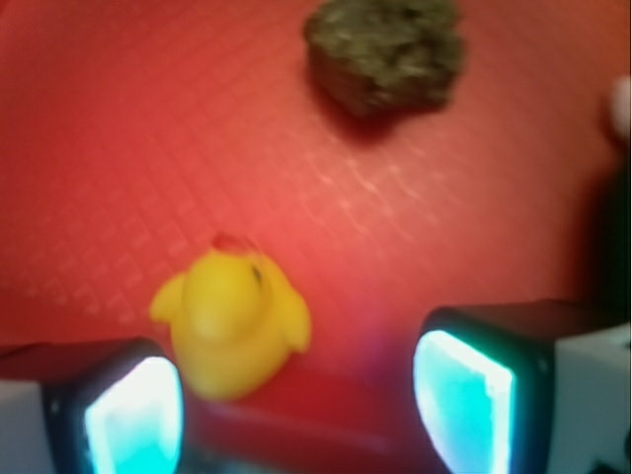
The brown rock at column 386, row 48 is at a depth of 0.069 metres.
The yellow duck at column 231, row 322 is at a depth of 0.062 metres.
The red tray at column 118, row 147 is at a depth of 0.097 metres.
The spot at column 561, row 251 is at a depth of 0.084 metres.
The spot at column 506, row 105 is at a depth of 0.090 metres.
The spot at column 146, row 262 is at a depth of 0.091 metres.
